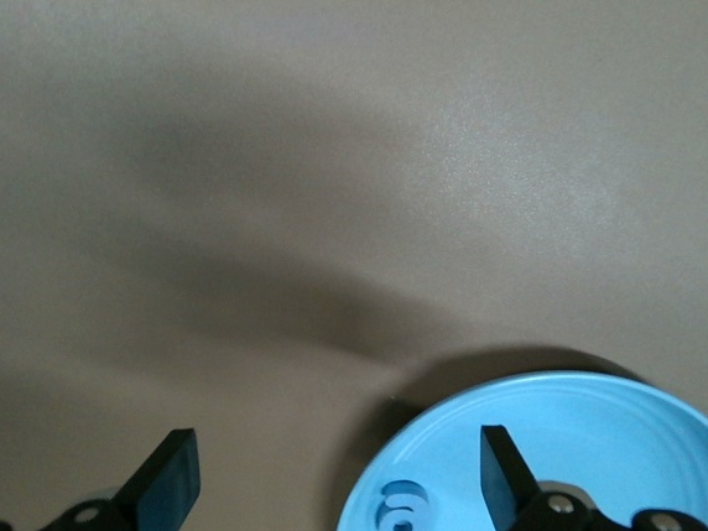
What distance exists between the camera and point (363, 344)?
22.2 cm

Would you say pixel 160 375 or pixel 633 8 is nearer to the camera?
pixel 633 8

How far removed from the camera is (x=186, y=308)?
0.22 meters

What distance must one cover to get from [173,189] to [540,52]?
0.16 m

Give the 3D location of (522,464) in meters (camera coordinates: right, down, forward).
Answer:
(0.043, 0.051, 0.121)

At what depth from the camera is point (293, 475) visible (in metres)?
0.24

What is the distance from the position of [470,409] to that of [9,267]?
21.7 centimetres

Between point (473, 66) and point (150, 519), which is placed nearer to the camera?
point (150, 519)

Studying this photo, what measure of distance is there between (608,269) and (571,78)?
84 millimetres

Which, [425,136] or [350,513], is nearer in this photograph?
[425,136]

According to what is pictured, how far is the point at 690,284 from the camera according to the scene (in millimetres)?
211

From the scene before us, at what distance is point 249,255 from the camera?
21.4 centimetres

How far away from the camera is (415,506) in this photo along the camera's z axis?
22.9 cm

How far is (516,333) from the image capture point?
0.22 meters

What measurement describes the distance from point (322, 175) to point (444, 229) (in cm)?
5.8

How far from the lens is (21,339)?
22.6 centimetres

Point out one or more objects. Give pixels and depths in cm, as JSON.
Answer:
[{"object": "small blue letter", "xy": [401, 510], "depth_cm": 22.9}]

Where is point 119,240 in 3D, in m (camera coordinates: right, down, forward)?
(-0.103, -0.011, 0.213)
